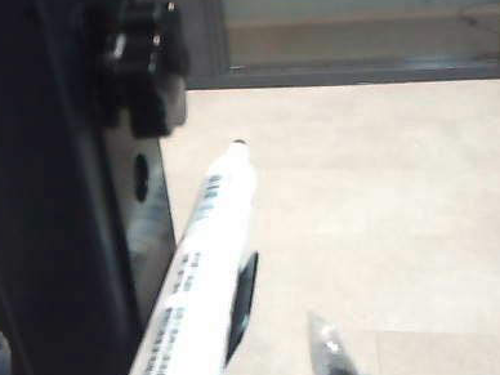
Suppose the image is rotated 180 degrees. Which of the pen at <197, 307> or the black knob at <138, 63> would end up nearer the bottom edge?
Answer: the black knob
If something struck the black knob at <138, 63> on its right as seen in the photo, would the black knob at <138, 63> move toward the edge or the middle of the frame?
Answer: the edge
